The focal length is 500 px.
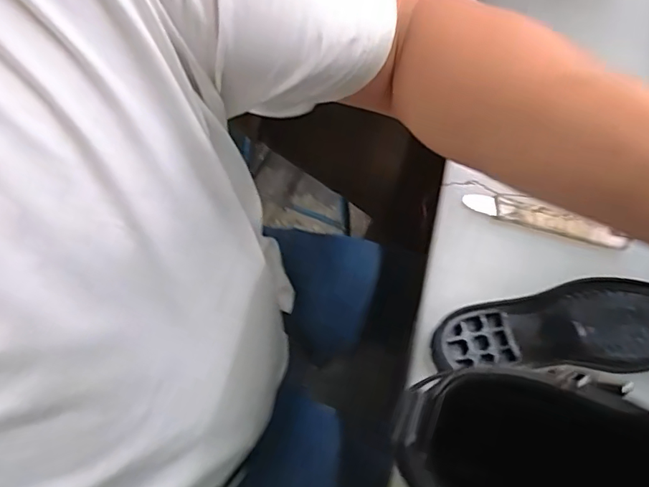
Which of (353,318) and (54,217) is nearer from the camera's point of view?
(54,217)

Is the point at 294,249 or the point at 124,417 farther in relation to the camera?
the point at 294,249

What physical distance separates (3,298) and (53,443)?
80 mm

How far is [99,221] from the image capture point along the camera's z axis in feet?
0.813

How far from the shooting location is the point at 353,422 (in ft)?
2.247

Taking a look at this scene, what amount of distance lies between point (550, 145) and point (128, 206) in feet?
0.668

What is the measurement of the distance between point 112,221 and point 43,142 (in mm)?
52

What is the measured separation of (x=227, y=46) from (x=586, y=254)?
0.417m

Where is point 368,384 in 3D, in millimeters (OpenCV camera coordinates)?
(61, 194, 697)

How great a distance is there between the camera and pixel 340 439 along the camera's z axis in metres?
0.676

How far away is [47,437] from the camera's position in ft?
0.771

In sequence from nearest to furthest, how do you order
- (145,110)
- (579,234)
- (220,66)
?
(145,110)
(220,66)
(579,234)

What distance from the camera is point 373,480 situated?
65.2cm

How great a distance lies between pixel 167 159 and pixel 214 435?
0.217m

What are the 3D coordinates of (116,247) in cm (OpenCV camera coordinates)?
(-10.7, 0.2, 25.9)

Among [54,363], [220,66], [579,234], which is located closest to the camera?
[54,363]

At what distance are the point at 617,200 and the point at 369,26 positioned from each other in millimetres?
168

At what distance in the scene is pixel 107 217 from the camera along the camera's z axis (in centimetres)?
25.2

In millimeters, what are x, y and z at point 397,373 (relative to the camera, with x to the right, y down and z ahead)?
(100, 178, 691)

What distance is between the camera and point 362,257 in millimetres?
710

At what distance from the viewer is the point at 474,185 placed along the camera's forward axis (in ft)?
1.740

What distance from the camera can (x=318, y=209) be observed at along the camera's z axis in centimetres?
139.4

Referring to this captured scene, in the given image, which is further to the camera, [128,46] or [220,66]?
[220,66]
